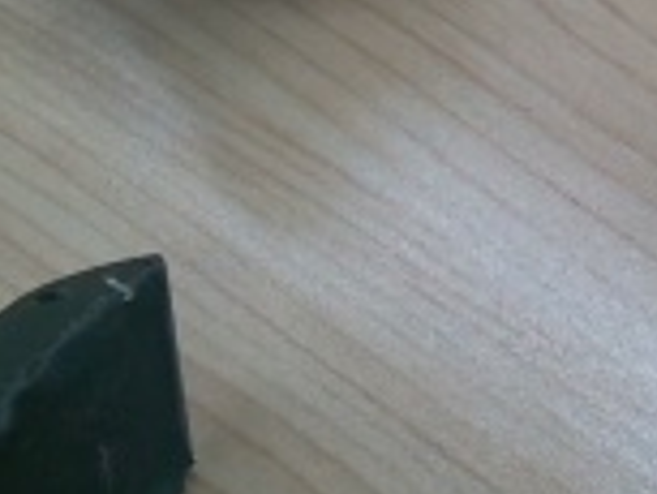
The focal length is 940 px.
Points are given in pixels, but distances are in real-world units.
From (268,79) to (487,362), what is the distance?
0.157ft

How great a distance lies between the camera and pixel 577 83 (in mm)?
115

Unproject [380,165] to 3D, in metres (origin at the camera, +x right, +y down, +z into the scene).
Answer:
(0.007, -0.010, 0.116)

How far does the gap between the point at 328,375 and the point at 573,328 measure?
0.027 meters

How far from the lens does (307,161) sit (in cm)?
11.8

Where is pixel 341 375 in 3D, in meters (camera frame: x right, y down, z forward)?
(0.002, 0.014, 0.105)

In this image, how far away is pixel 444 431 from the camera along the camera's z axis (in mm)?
100

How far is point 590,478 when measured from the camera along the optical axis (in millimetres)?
94

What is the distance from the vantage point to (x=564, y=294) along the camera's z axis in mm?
103

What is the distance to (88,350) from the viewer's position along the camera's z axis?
7.6cm

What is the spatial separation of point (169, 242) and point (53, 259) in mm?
14

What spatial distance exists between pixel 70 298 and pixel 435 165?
49 mm

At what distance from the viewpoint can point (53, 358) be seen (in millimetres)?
73

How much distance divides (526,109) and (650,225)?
22mm

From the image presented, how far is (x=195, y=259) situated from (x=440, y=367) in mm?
32

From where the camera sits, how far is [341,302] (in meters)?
0.109

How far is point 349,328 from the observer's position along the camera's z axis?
0.353 feet

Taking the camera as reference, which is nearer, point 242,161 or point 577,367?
point 577,367

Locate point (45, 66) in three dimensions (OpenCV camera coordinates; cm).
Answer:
(-3.5, -2.3, 13.3)

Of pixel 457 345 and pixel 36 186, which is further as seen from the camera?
pixel 36 186
